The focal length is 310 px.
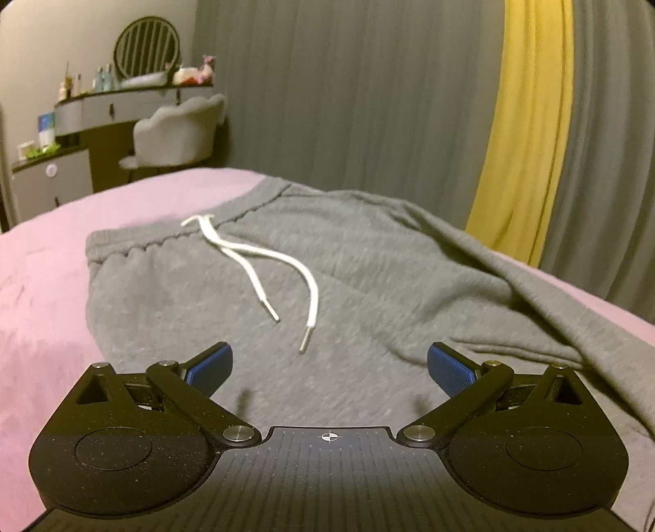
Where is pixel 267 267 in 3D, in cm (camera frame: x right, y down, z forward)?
(-6.3, -0.4, 28.5)

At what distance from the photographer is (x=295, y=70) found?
1204 millimetres

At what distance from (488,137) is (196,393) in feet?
3.89

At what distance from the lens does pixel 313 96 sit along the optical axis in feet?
4.00

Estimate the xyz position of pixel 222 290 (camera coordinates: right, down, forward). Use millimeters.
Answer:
(-100, 16, 260)

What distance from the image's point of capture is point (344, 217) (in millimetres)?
411

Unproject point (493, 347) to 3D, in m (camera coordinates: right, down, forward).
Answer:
(0.141, 0.067, 0.241)

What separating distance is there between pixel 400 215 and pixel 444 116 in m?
0.83

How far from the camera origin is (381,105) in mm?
1087

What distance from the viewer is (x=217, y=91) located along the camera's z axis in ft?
4.91

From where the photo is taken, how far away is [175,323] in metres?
0.22

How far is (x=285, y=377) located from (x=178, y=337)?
0.292 feet

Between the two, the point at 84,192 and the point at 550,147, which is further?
the point at 84,192

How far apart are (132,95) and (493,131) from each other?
1730mm

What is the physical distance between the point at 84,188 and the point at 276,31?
1.29m

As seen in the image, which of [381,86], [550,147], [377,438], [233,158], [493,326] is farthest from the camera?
[233,158]

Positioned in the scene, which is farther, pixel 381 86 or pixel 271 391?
pixel 381 86

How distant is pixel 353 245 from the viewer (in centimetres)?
32.2

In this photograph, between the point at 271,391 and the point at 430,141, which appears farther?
the point at 430,141

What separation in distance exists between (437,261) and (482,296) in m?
0.06

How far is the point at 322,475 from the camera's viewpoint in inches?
1.94

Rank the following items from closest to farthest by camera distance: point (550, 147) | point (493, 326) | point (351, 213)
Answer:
point (493, 326) < point (351, 213) < point (550, 147)

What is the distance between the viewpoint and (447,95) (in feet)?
3.11
